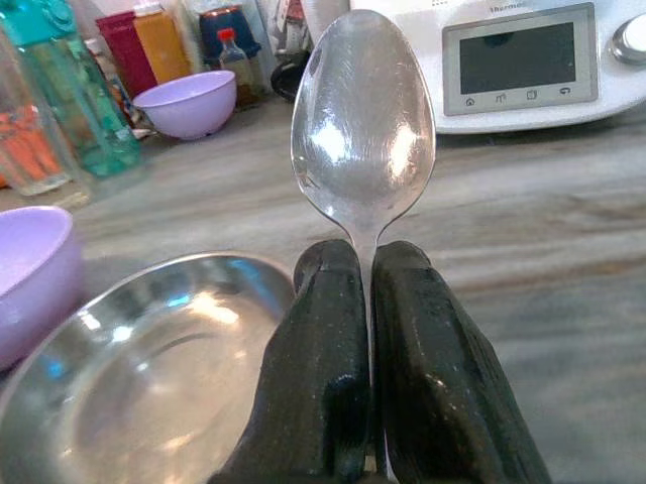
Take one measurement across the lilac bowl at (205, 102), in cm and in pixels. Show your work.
Physical span ≈ 11.1 cm
Edge pixels: (152, 120), (235, 92)
Apparent span = √((235 - 152)² + (120 - 92)²) = 88 px
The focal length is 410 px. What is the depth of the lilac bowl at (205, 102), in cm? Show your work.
Distance from the camera = focal length · physical span / apparent span = 410 · 11.1 / 88 = 51.7 cm
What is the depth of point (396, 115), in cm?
11.7
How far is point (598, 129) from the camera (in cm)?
35.5
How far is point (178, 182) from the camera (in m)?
0.45
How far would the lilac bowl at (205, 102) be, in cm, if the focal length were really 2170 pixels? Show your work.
Distance from the camera = focal length · physical span / apparent span = 2170 · 11.1 / 88 = 273.7 cm
